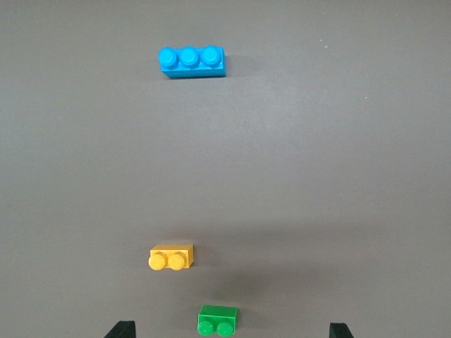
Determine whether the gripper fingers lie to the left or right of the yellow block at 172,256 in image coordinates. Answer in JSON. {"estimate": "right"}
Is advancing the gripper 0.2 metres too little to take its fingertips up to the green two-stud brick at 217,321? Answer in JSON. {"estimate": true}
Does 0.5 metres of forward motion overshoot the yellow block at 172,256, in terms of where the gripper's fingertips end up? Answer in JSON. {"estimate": true}
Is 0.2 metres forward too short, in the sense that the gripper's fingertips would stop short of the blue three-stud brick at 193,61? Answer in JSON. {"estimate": true}
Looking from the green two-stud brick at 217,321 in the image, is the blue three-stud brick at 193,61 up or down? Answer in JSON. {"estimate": "up"}
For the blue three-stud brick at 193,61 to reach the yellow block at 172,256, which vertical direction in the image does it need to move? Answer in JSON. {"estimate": "down"}
